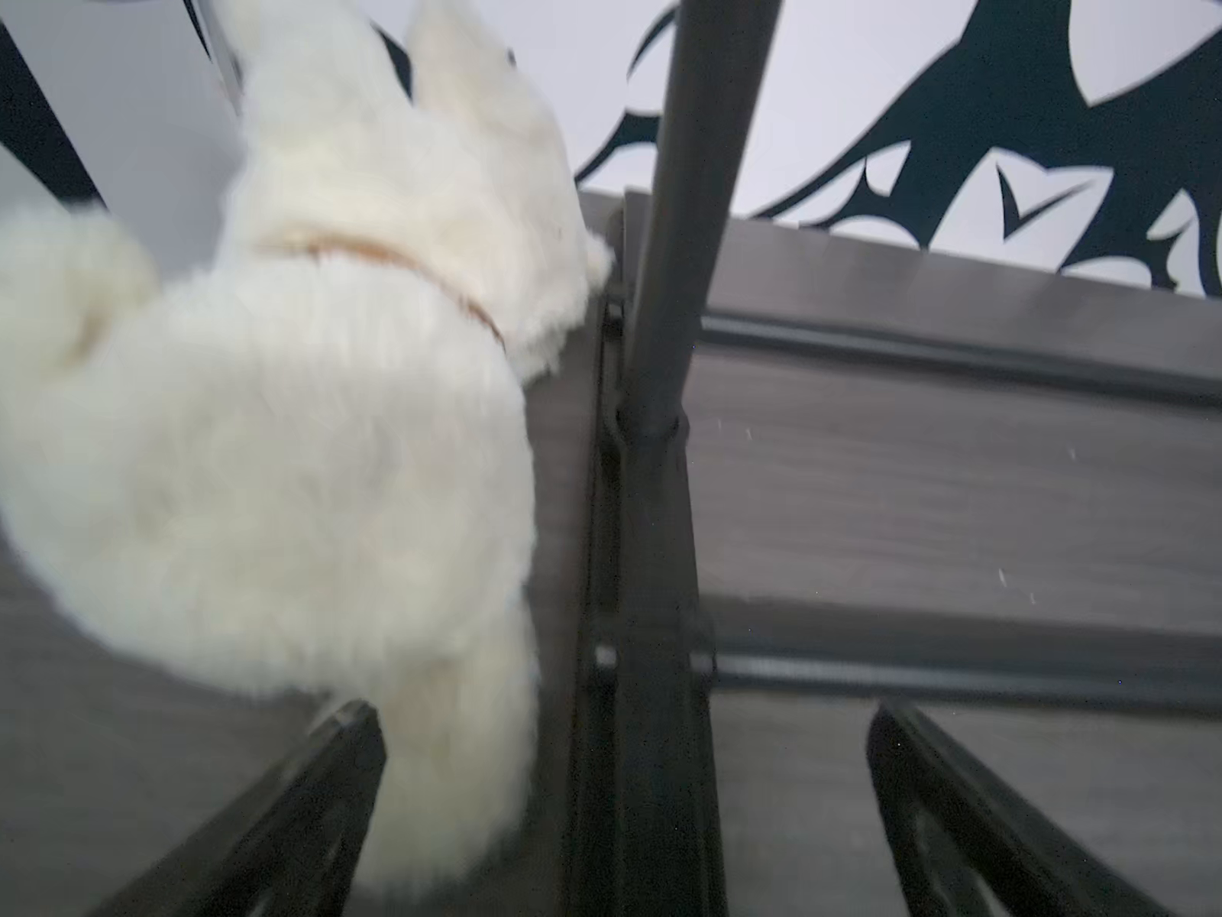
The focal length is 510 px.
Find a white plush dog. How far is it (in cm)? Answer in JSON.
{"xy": [266, 436], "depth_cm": 9.9}
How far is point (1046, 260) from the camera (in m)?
0.445
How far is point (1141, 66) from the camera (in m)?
0.355
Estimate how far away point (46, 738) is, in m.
0.135
